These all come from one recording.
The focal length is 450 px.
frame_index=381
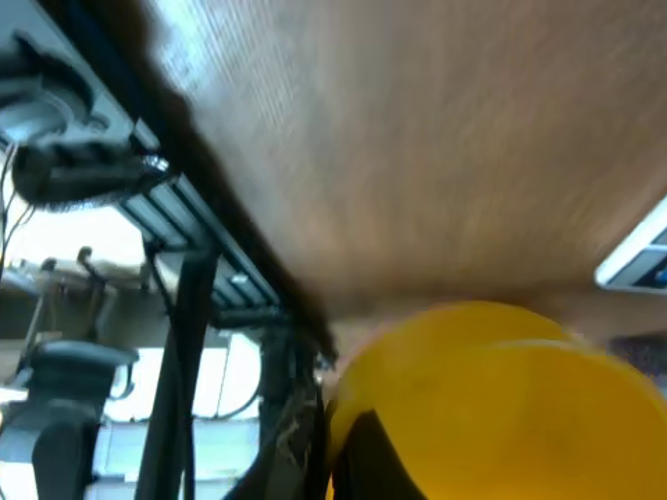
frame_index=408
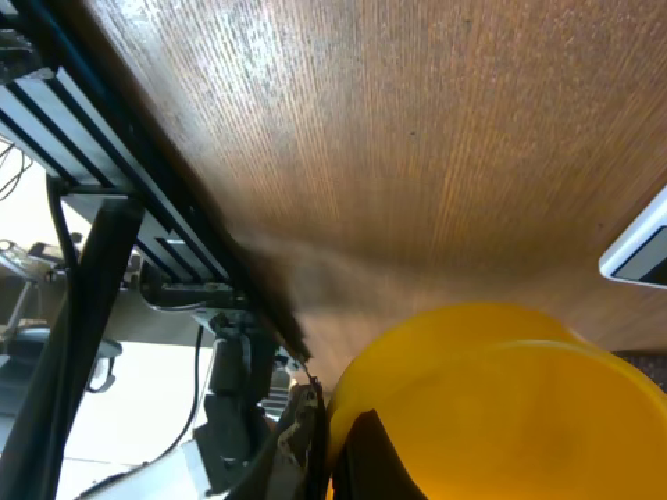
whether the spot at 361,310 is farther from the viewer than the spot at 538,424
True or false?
True
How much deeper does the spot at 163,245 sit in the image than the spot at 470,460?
About 21.2 centimetres further away.
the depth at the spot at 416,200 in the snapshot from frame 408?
About 26.4 centimetres from the camera.
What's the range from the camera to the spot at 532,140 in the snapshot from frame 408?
The spot at 532,140 in the snapshot from frame 408 sits about 20.9 centimetres away.
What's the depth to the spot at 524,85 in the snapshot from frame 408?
About 18.1 centimetres.
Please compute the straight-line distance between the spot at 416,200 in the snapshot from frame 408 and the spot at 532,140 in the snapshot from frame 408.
Best guess: 7.4 centimetres.
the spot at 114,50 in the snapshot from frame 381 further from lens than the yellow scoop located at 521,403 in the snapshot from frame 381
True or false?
True
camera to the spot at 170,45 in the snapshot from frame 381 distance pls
Its depth is about 18.2 centimetres.
